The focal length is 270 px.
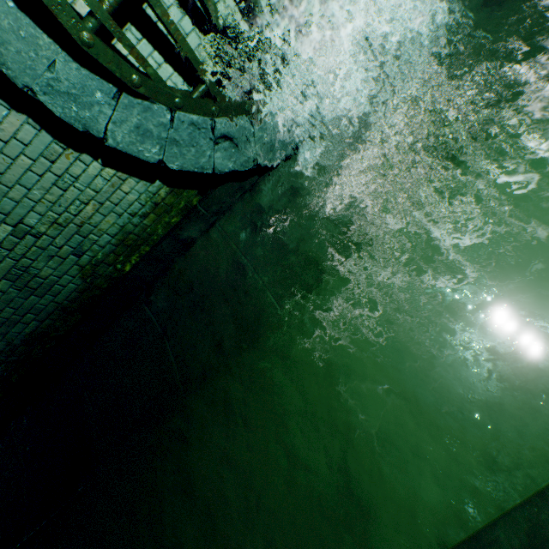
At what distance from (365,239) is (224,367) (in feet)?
5.58

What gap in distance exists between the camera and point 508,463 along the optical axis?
1.40 m

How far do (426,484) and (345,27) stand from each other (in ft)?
11.4

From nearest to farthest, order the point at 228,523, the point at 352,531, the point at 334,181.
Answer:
the point at 352,531
the point at 228,523
the point at 334,181

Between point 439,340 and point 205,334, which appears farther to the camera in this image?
point 205,334

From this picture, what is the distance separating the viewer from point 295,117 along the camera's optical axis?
8.51ft

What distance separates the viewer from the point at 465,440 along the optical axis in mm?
1523

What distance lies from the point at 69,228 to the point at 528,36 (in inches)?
174

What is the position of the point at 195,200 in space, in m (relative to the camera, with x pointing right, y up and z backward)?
(-0.86, 0.81, -2.98)

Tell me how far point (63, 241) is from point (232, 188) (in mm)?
1736

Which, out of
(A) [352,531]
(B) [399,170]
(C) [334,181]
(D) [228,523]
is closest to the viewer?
(A) [352,531]

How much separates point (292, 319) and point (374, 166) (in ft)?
5.32

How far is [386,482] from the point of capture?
1623mm

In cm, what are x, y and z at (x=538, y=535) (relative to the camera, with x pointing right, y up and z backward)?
(113, -112, -117)

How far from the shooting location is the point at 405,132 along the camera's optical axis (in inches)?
101

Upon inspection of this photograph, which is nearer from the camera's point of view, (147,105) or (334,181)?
(147,105)

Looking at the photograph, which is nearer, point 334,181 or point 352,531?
point 352,531

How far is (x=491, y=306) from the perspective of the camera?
174cm

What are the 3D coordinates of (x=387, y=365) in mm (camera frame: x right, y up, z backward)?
(783, -634, -1906)

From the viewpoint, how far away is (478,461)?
146cm

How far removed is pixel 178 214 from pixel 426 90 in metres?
2.74

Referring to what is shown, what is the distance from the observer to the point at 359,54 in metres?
2.50

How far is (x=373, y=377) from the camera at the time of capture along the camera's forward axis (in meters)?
1.92
